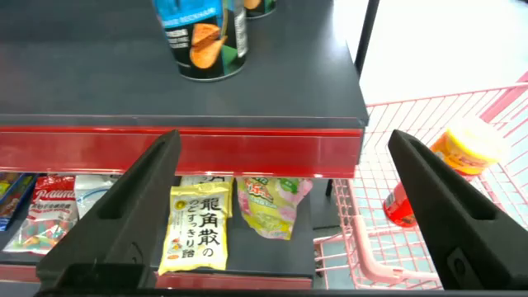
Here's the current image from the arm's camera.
What's the yellow packet at (195, 244)'s width, in centimetres? Round it. Number only.
12

So how far away from us is the yellow packet at (195, 244) in this picture, in centimetres? Round it. Number only.
52

How long does the yellow packet at (195, 244) measure from end to end, in centimetres? Round it. Number only.
17

